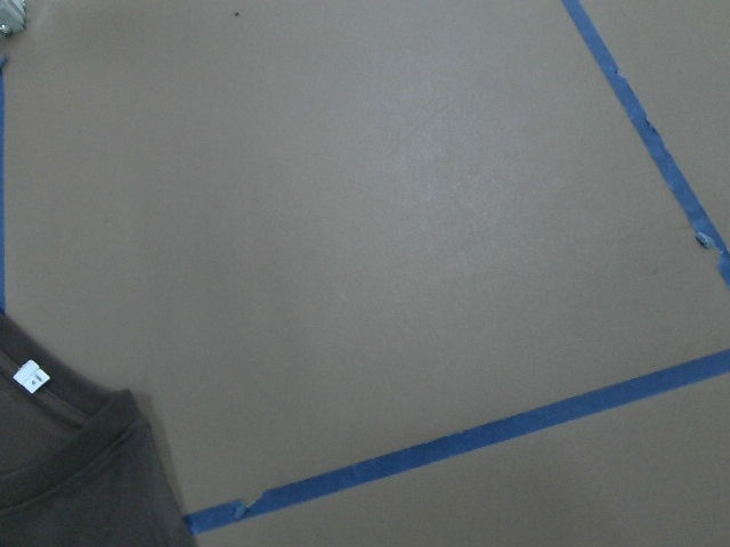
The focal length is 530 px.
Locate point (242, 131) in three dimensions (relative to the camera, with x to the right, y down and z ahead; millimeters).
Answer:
(-81, -91, 344)

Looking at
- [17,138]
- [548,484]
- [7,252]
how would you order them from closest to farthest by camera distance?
[548,484] → [7,252] → [17,138]

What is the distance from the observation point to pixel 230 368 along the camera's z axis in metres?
0.287

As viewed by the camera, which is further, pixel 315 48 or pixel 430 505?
pixel 315 48

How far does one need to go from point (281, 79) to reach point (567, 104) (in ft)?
0.605

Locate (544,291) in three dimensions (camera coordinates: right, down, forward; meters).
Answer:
(0.094, 0.010, 0.278)

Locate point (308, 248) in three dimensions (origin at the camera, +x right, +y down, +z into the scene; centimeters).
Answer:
(-3.4, -1.3, 30.7)

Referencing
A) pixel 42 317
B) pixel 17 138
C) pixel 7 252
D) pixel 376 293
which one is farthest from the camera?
pixel 17 138

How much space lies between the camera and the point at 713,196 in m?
0.283

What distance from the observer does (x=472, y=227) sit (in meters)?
0.296

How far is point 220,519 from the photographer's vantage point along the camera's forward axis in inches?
10.21

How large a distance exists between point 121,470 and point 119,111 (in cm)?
23.7

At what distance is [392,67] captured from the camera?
34.5 cm

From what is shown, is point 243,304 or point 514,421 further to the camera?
point 243,304

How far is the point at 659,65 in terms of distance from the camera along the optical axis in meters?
0.317

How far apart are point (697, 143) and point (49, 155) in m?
0.407

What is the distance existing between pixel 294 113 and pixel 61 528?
269 mm

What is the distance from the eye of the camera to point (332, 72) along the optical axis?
0.351 m

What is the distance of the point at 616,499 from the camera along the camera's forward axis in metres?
0.239

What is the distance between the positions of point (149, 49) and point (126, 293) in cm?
18.8

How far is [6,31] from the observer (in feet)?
1.292

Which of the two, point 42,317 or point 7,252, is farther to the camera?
point 7,252

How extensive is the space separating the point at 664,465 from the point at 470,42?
268mm
